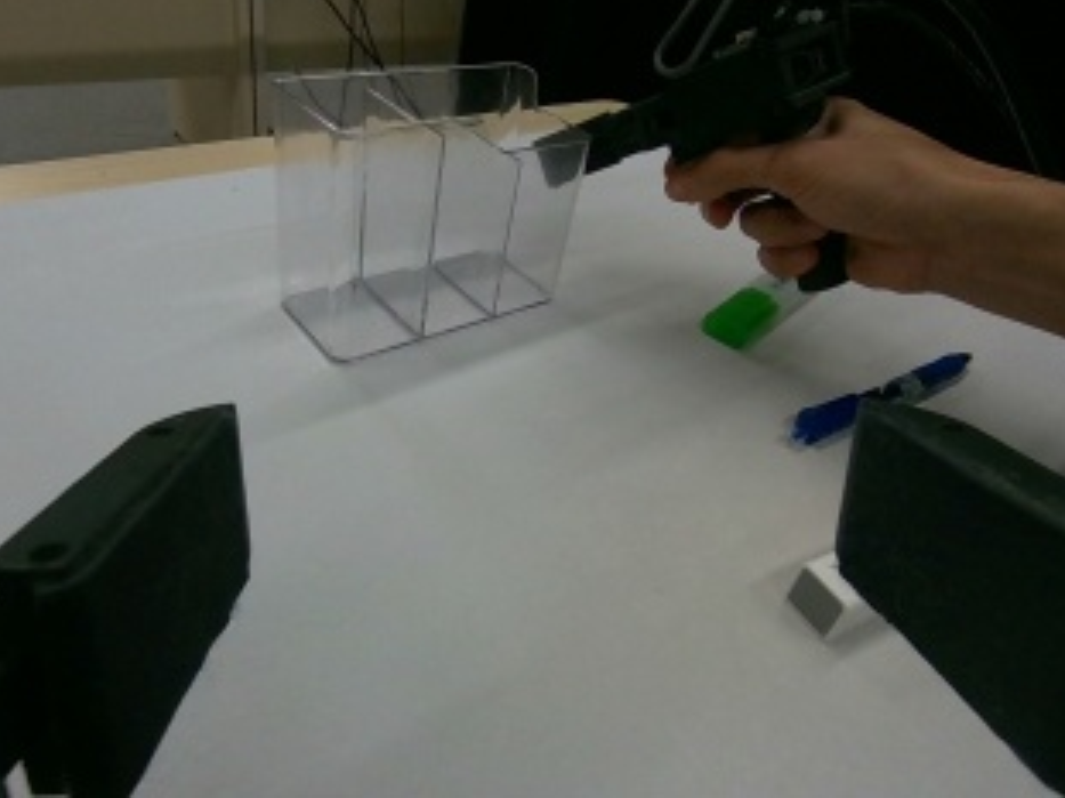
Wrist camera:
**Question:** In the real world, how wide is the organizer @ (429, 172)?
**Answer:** Around 0.131 meters, I'd say.

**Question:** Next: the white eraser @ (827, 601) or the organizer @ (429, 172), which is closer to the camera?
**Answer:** That's the white eraser.

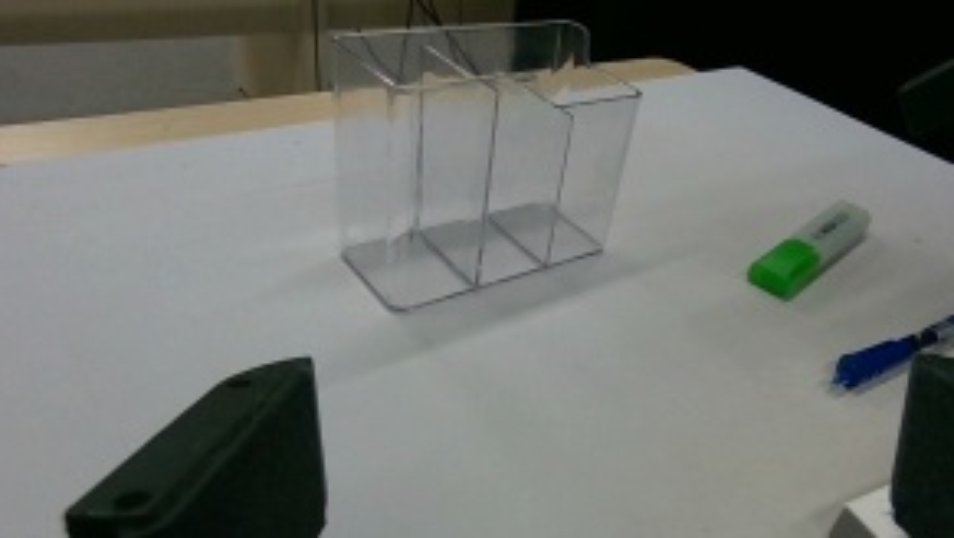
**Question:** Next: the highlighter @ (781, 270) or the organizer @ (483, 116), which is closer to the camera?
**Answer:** That's the organizer.

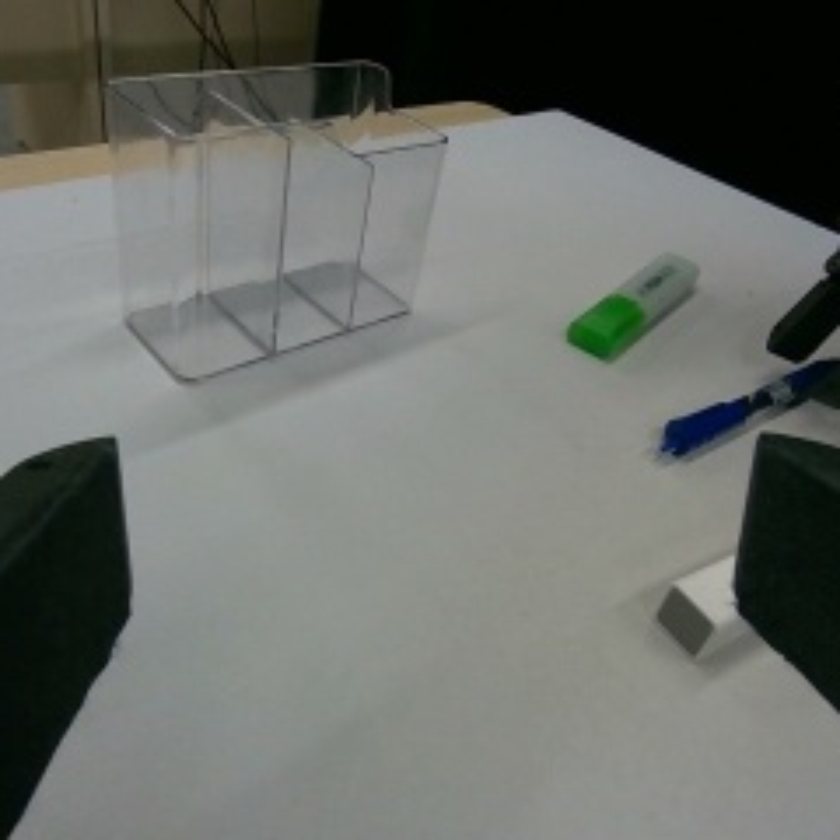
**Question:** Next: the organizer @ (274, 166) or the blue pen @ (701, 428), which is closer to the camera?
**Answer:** That's the organizer.

